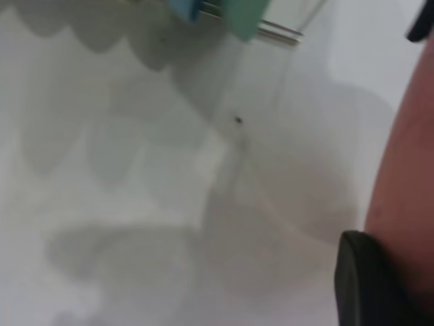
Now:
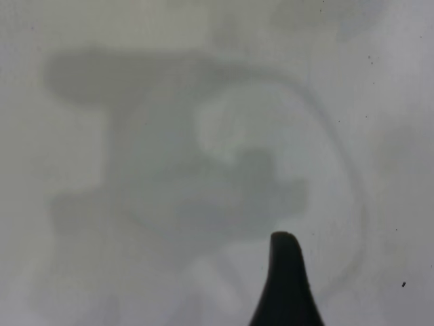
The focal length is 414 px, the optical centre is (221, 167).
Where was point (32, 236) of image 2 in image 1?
out of view
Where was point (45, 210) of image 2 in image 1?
out of view
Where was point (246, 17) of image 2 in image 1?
[158, 244]
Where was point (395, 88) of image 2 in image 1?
[306, 258]
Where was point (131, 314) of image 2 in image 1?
out of view
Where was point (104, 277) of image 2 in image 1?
out of view
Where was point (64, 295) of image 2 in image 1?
out of view
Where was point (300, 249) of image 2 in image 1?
out of view
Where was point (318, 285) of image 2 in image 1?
out of view
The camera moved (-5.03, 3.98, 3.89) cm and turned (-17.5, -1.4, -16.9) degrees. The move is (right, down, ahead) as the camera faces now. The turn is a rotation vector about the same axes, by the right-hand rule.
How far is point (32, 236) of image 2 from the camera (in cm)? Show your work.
In image 1: out of view, so can't triangulate
Depth ≈ 23.8 cm
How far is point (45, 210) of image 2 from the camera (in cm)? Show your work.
In image 1: out of view, so can't triangulate
Depth ≈ 23.7 cm
